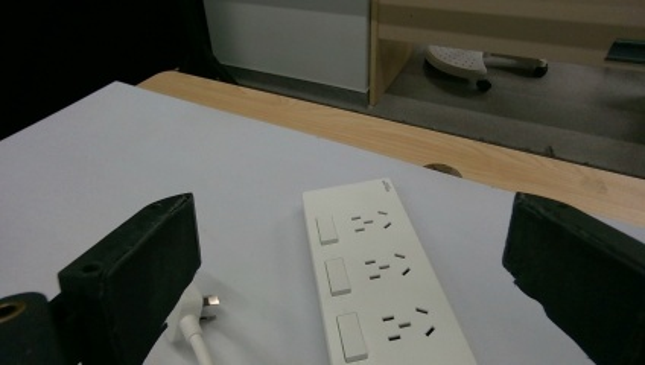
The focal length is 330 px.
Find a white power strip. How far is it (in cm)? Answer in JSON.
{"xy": [388, 315], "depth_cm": 21.7}
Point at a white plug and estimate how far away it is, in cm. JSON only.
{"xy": [184, 315], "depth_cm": 22.0}
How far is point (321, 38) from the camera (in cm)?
144.9
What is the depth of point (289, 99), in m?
0.52
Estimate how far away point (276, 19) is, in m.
1.47
